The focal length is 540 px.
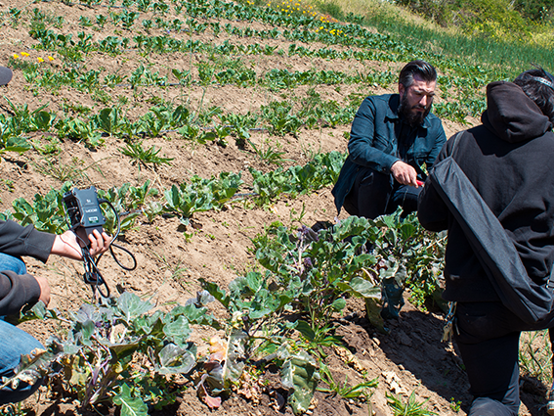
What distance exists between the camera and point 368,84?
879cm

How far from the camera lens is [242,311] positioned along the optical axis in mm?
2303

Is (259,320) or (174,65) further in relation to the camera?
(174,65)

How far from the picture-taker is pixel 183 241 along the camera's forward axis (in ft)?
11.5

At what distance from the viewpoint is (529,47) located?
62.3ft

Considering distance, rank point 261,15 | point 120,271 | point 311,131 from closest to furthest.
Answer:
point 120,271 < point 311,131 < point 261,15

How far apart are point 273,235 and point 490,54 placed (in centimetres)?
1317

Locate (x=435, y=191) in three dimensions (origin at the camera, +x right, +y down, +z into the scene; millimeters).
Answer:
(767, -80, 2623)

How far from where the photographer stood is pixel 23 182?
144 inches

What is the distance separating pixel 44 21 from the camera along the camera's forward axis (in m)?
7.43

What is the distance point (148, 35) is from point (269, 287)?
6566mm

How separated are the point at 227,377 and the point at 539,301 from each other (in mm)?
1398

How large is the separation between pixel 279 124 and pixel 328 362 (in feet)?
11.1

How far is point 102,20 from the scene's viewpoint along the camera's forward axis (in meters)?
7.82

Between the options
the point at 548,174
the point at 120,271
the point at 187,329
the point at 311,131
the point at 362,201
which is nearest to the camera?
the point at 187,329

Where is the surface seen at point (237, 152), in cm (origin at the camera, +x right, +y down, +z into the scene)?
(-37, -52, 510)

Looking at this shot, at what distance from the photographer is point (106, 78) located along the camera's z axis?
569 cm

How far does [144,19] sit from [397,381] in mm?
8094

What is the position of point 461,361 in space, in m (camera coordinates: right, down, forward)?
(1.07, 0.89, 3.13)

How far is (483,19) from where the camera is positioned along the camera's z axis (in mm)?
27548

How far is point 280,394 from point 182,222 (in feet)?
5.04

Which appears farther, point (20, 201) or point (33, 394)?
point (20, 201)

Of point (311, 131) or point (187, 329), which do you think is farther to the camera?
point (311, 131)
